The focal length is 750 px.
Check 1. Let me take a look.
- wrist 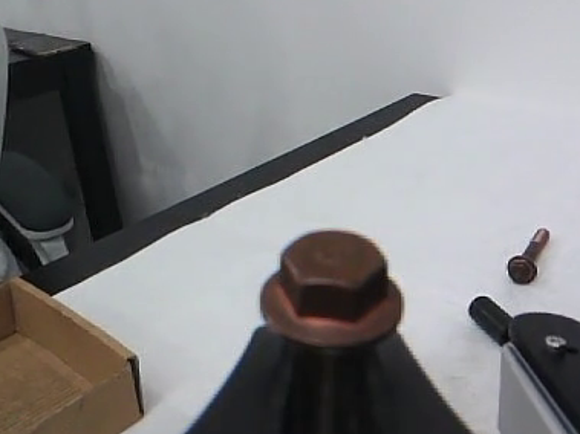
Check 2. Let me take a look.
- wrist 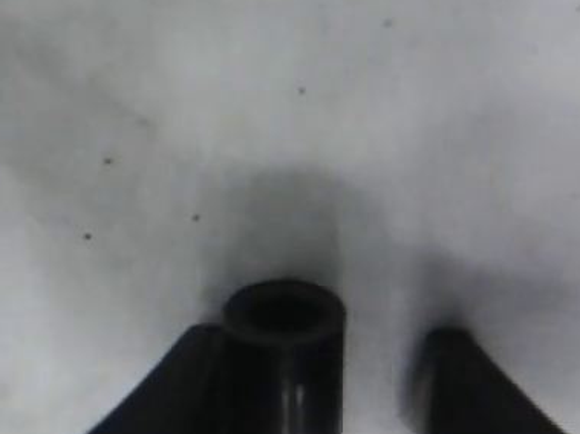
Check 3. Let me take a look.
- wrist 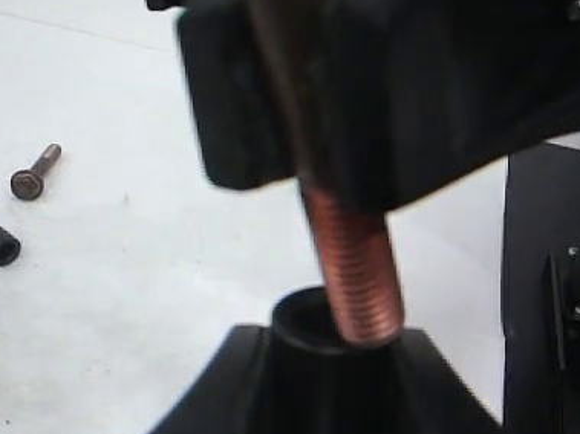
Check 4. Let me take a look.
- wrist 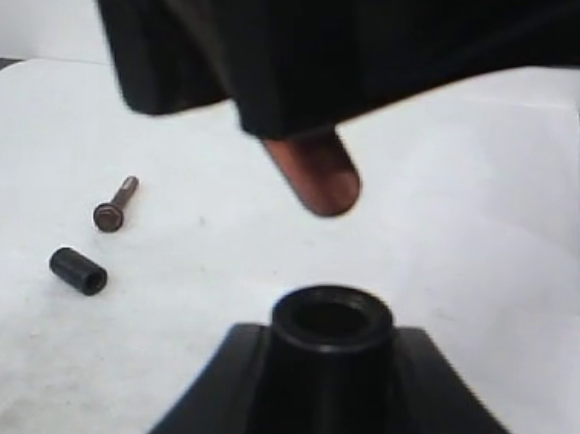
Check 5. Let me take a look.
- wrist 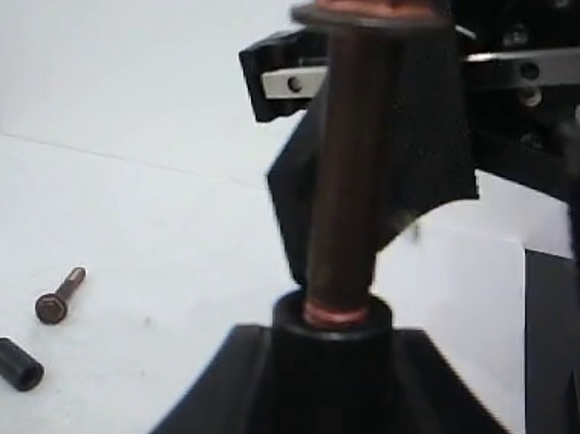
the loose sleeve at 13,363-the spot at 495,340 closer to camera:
loose sleeve at 13,363
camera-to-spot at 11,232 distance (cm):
62.1
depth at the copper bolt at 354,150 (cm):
9.2
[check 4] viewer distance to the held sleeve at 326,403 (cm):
10.6
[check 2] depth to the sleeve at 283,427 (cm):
9.7
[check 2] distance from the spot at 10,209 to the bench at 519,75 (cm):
7.0
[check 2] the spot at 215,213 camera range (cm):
10.2
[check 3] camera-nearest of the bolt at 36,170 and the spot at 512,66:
spot at 512,66
